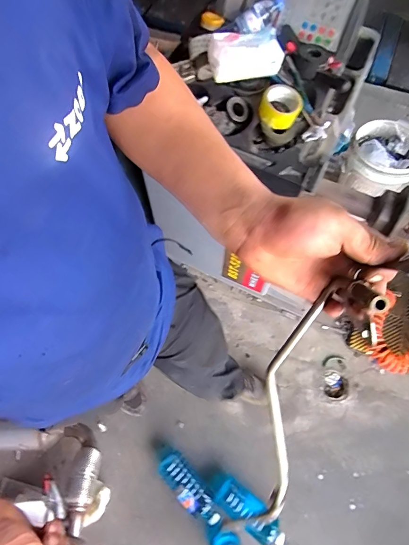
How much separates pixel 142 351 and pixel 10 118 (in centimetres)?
34.2

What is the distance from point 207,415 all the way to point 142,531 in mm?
417

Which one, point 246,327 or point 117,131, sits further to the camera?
point 246,327

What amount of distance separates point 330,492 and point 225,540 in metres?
0.394

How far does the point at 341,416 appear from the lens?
4.178 feet

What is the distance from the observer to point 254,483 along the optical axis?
47.41 inches

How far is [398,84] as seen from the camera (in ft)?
5.548

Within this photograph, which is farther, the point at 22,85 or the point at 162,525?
the point at 162,525

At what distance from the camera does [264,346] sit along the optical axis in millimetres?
1394

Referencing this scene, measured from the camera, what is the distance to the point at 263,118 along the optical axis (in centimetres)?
81.5

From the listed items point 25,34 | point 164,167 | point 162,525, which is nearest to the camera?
point 25,34

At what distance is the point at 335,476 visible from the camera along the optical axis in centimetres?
123.7

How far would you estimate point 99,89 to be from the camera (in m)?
0.294

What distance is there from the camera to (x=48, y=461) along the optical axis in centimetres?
118.6

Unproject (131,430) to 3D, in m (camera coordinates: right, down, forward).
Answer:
(-0.263, 0.567, 1.286)

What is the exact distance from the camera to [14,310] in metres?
0.274

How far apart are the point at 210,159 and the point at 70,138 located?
0.423 feet

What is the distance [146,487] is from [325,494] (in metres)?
0.614

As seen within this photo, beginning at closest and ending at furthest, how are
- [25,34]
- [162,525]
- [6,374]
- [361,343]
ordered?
[25,34], [6,374], [162,525], [361,343]

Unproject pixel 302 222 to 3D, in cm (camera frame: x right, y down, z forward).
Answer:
(7.6, -3.9, 27.7)

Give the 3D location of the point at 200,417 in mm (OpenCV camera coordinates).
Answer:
(-16, 527, 1298)

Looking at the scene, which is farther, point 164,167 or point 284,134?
point 284,134

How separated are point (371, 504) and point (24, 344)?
1355 millimetres
